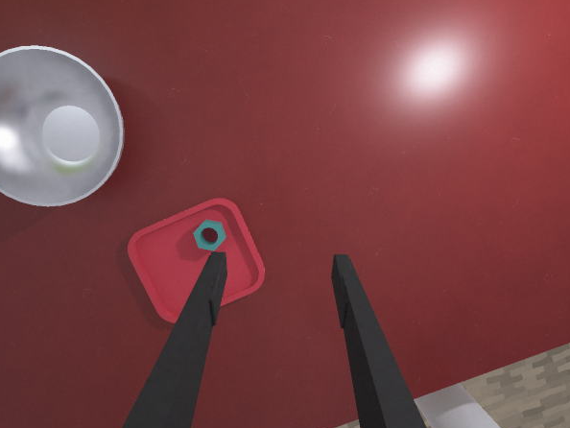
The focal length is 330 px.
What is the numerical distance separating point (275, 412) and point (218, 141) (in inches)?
14.18

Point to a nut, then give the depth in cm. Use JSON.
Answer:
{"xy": [202, 241], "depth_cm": 38.4}

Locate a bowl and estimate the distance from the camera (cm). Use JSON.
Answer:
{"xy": [45, 126], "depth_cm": 36.7}

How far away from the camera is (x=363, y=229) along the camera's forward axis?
1.350 ft

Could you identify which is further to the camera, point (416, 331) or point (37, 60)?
point (416, 331)

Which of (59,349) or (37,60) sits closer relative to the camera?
(37,60)

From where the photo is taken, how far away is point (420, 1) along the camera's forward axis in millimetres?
380

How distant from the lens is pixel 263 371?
0.43 meters

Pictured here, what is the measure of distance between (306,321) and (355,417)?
0.507 ft

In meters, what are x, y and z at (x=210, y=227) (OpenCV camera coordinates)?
(-0.091, 0.017, 0.395)

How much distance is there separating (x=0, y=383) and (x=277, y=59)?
526 mm

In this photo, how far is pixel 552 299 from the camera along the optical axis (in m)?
0.44

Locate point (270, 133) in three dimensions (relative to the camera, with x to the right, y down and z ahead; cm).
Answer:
(-1.8, -9.6, 38.8)

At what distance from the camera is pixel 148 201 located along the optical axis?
38.9cm

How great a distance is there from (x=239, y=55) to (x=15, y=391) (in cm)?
49.9

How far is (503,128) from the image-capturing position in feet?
1.33

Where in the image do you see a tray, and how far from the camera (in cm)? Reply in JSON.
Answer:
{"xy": [181, 259], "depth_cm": 39.8}

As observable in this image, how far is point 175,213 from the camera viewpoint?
393 millimetres

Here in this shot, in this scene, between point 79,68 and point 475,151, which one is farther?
point 475,151

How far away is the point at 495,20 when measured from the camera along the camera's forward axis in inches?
15.29
